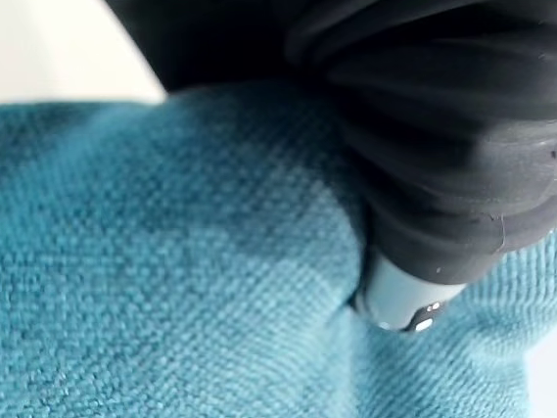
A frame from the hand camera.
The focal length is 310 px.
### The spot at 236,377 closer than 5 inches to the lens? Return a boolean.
True

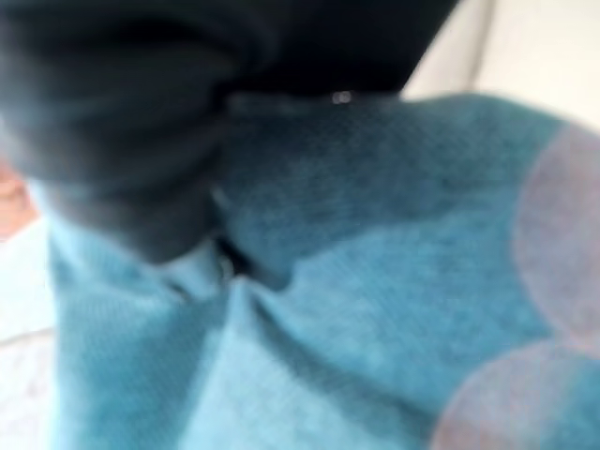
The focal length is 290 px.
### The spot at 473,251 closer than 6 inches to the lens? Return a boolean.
True

